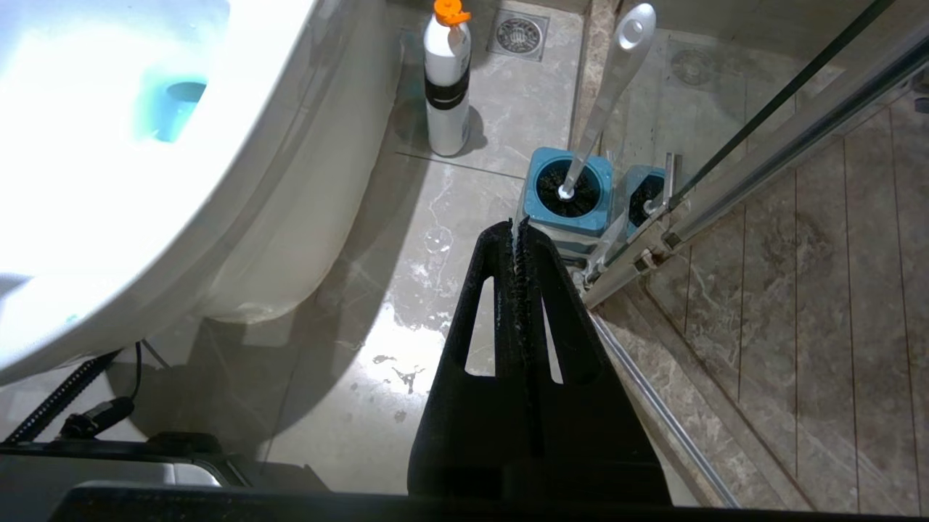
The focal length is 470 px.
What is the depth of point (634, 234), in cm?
44.6
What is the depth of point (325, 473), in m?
0.62
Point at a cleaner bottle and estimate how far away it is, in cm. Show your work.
Location: (445, 79)
Opposite edges: (424, 78), (469, 78)
Apparent span = 469 - 424 = 45 px
True span: about 5.9 cm
Depth = focal length * true span / apparent span = 470 * 5.9 / 45 = 61.6 cm
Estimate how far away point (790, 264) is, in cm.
72.3
